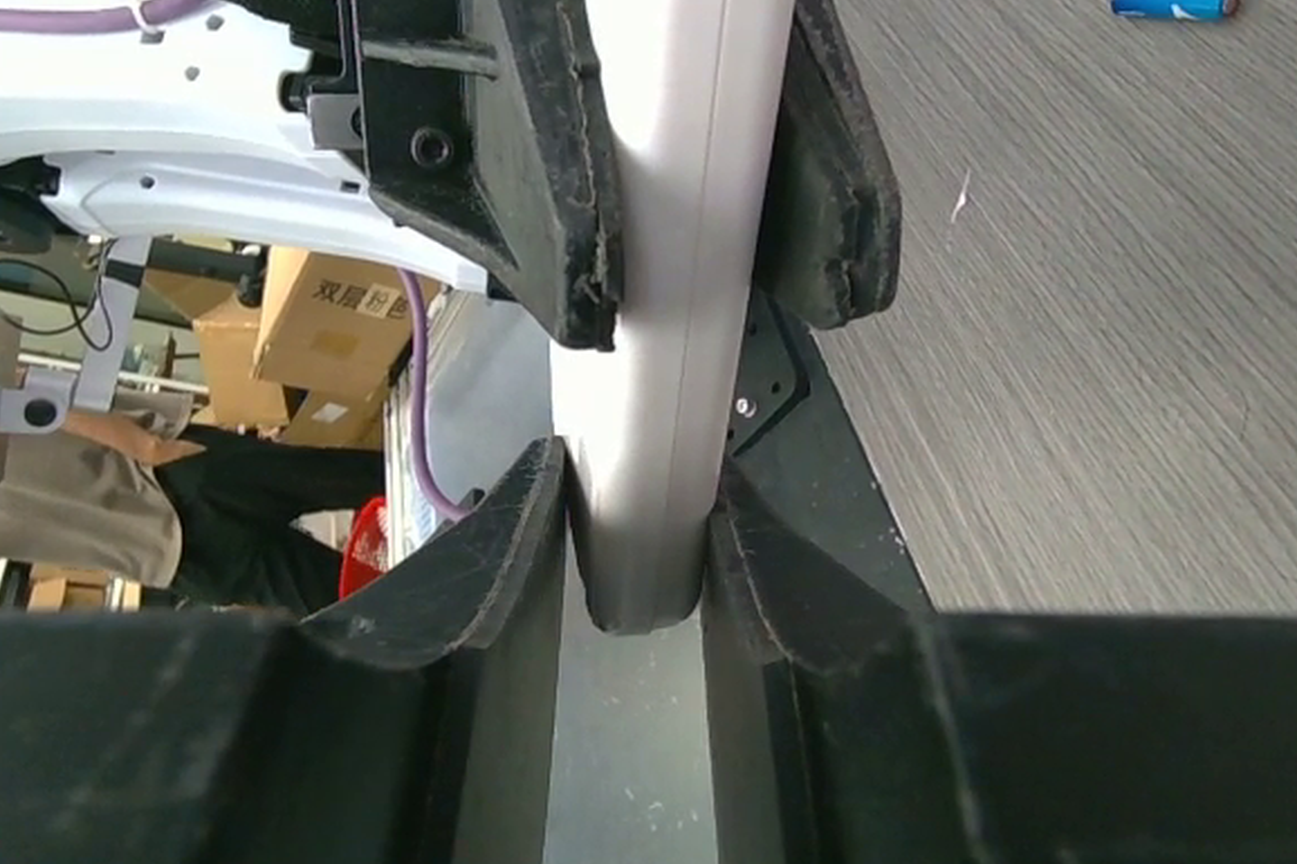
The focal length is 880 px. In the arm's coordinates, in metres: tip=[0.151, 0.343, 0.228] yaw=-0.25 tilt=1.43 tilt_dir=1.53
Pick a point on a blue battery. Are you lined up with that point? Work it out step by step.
Blue battery: pixel (1145, 1)
Going straight down, the gripper lands at: (1228, 590)
Error right in the image ≈ 0.031 m, after correcting for the viewing angle (in raw pixels, the point is left of the landing spot)
Error up in the image ≈ 0.200 m
Image right, in the arm's axes = (cos(yaw), sin(yaw)) = (cos(-0.25), sin(-0.25)) = (0.969, -0.247)
Image up, in the arm's axes = (-sin(yaw), cos(yaw)) = (0.247, 0.969)
Move = error right × image right + error up × image up = 0.031 × (0.969, -0.247) + 0.200 × (0.247, 0.969) = (0.079, 0.186) m
Target = tip + move = (0.151, 0.343) + (0.079, 0.186) = (0.230, 0.529) m
Length of the move = √(0.079² + 0.186²) = 0.202 m
Lined up (within 0.02 m)? 0.202 ≥ 0.02, so no
